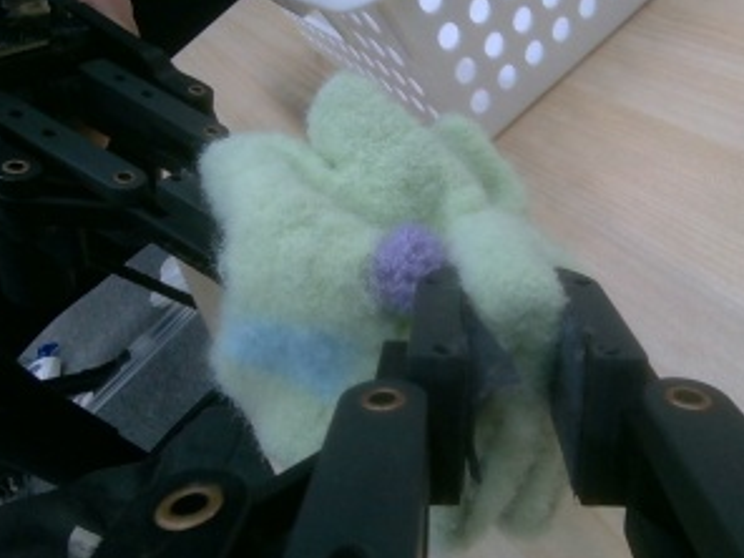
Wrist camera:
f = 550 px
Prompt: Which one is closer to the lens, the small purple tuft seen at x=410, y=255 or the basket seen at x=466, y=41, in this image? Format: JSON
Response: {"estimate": "small purple tuft"}

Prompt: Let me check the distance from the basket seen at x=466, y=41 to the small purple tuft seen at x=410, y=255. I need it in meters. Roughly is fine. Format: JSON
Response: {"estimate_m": 0.14}

